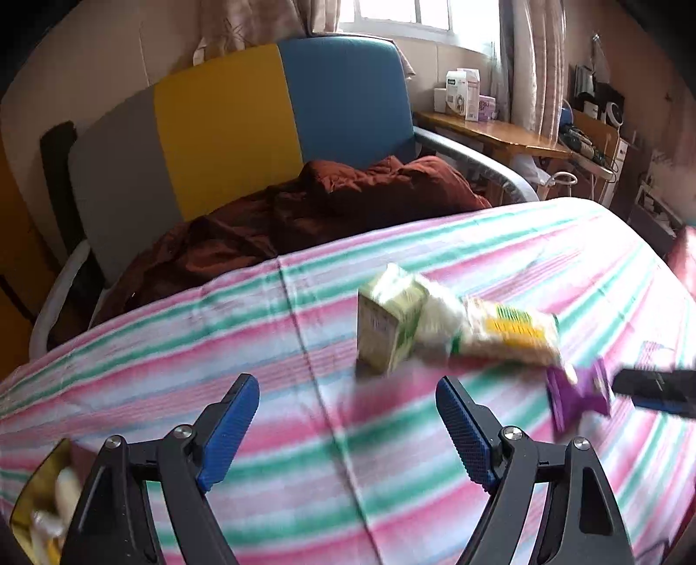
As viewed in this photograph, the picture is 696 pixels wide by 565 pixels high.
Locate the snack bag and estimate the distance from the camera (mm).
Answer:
[509, 333], 184 mm

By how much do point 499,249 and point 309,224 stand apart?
36.0cm

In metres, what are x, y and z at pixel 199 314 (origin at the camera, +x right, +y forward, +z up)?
(-0.151, 0.246, -0.011)

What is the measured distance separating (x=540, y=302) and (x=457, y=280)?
9.8cm

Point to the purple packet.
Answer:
(577, 396)

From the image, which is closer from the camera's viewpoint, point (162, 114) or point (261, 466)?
point (261, 466)

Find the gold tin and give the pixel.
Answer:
(41,513)

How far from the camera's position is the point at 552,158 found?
74.5cm

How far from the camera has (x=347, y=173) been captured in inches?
21.22

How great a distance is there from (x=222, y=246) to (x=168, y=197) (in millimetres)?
365

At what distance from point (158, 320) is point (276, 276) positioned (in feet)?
0.49

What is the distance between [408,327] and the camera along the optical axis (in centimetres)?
16.1

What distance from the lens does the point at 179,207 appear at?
624 mm

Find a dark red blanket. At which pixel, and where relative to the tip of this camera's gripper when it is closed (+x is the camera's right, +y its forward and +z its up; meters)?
[305,213], offset (-0.085, 0.398, 0.223)

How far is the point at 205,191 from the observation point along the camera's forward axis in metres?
0.63

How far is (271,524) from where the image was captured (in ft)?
0.40

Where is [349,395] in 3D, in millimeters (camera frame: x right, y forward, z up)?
(2, 184, -65)

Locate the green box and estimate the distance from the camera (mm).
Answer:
(389, 324), 150 mm

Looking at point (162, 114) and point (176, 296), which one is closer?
point (176, 296)

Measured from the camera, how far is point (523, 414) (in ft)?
0.52

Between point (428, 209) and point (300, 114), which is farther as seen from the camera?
point (300, 114)

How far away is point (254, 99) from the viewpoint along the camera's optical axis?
532 millimetres
